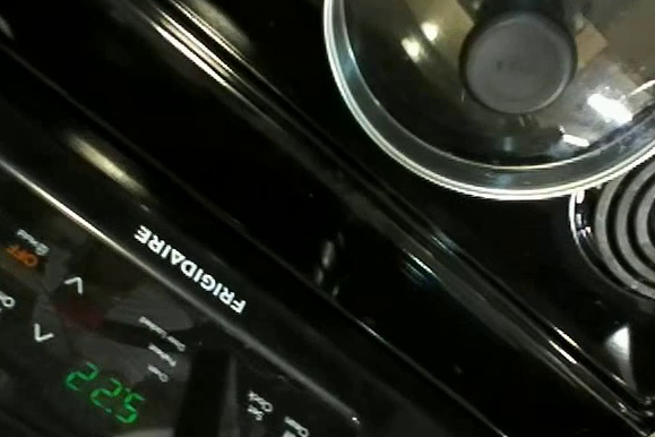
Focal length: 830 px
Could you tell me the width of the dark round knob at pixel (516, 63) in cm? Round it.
5 cm
